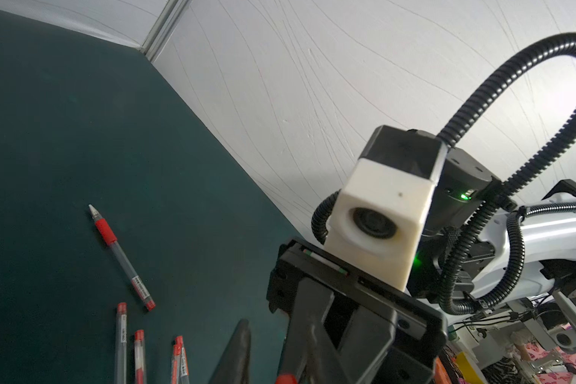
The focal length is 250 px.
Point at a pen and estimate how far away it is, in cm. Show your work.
Location: (99, 220)
Edges: (89, 204), (153, 308)
Size in pixels = √((153 - 89)² + (308 - 204)²) = 122 px
Actual size ≈ 13.5 cm
Distance = focal length × actual size / size in pixels = 250 × 13.5 / 122 = 27.7 cm
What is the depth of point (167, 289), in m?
0.311
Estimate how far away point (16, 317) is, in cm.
20.2
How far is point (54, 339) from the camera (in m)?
0.210
